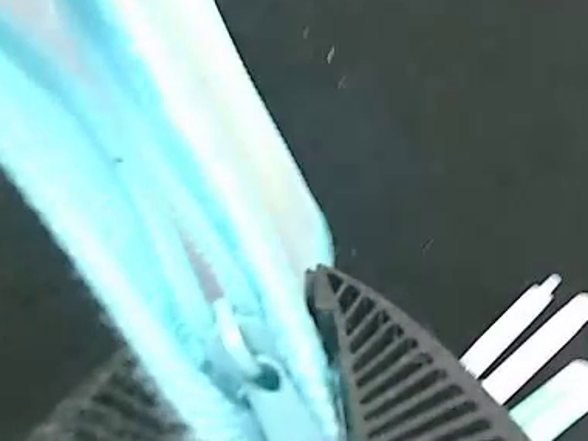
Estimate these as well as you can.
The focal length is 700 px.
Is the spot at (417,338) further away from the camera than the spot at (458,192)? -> No
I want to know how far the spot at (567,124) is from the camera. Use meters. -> 0.353 m
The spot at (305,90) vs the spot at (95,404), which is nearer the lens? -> The spot at (95,404)
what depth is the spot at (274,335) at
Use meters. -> 0.120 m
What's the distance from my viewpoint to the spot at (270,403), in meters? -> 0.116 m
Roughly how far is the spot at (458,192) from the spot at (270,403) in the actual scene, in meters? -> 0.227 m
